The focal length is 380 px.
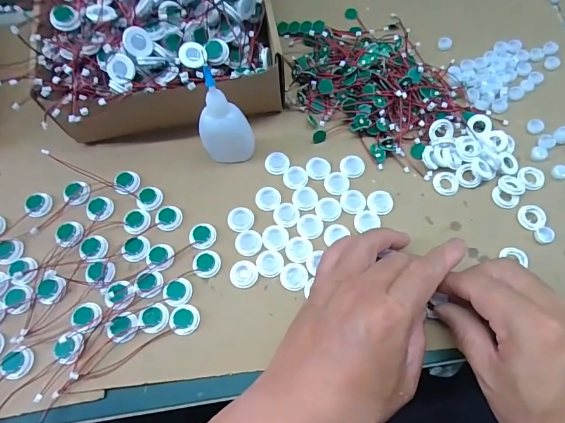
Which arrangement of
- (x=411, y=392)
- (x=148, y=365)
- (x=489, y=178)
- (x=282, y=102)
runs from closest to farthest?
(x=411, y=392) → (x=148, y=365) → (x=489, y=178) → (x=282, y=102)

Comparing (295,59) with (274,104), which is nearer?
(274,104)

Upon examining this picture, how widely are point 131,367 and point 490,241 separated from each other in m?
0.309

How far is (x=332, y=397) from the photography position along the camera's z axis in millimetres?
230

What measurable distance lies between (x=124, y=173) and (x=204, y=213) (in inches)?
3.26

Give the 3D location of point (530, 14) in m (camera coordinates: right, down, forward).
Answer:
(0.287, -0.228, 0.422)

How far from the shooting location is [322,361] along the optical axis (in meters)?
0.238

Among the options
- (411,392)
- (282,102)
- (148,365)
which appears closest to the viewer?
(411,392)

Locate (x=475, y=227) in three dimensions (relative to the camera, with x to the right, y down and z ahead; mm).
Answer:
(170, 14, 325)

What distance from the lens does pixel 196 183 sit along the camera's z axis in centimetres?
36.0

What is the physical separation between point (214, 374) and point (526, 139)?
0.354 meters

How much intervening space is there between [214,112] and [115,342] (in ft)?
0.636

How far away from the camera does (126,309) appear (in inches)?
11.99

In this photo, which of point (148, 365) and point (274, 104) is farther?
point (274, 104)

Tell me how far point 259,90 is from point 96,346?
0.814ft

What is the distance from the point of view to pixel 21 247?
337 millimetres

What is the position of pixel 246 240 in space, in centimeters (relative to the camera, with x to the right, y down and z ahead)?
(-3.0, 2.5, 33.0)

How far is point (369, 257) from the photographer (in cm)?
27.5

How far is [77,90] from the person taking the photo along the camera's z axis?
31.1 centimetres

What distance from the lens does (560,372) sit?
0.654ft

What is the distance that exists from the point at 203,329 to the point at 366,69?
0.935 feet

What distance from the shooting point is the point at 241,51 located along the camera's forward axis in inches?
13.80

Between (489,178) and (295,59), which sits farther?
(295,59)
